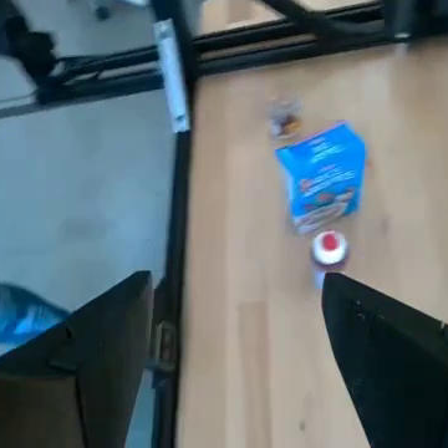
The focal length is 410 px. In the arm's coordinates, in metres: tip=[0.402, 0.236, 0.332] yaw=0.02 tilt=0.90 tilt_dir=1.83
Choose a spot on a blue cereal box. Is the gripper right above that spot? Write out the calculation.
Blue cereal box: pixel (322, 161)
Where the gripper would land: (313, 401)
Offset right in the picture ≈ 0.041 m
Offset up in the picture ≈ 0.195 m
Picture right, in the arm's axes = (cos(yaw), sin(yaw)) = (cos(0.02), sin(0.02)) = (1.000, 0.020)
Picture up, in the arm's axes = (-sin(yaw), cos(yaw)) = (-0.020, 1.000)
Move = offset right × picture right + offset up × picture up = 0.041 × (1.000, 0.020) + 0.195 × (-0.020, 1.000) = (0.037, 0.196) m
Target = tip + move = (0.402, 0.236) + (0.037, 0.196) = (0.439, 0.432) m
Length of the move = √(0.037² + 0.196²) = 0.199 m
Lined up (within 0.02 m)? 0.199 ≥ 0.02, so no
